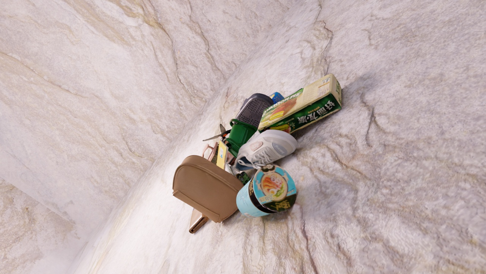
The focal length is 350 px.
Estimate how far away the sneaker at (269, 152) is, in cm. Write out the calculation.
Opposite edges: (235, 160), (297, 142)
True size parallel to the image plane: about 18.2 cm
Apparent size = sqrt((297 - 235)^2 + (160 - 142)^2) = 65 px
Distance = focal length * true size / apparent size = 350 * 18.2 / 65 = 98.0 cm
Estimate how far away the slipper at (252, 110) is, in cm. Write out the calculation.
Opposite edges: (264, 94), (245, 123)
True size parallel to the image plane: about 12.2 cm
Apparent size = sqrt((264 - 245)^2 + (123 - 94)^2) = 35 px
Distance = focal length * true size / apparent size = 350 * 12.2 / 35 = 122.0 cm
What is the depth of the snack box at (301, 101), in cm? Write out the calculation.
Opposite edges: (257, 129), (341, 87)
True size parallel to the image plane: about 26.2 cm
Apparent size = sqrt((341 - 257)^2 + (129 - 87)^2) = 94 px
Distance = focal length * true size / apparent size = 350 * 26.2 / 94 = 97.6 cm
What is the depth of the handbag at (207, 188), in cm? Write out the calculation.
Opposite edges: (175, 170), (237, 210)
True size parallel to the image plane: about 21.0 cm
Apparent size = sqrt((237 - 175)^2 + (210 - 170)^2) = 74 px
Distance = focal length * true size / apparent size = 350 * 21.0 / 74 = 99.3 cm
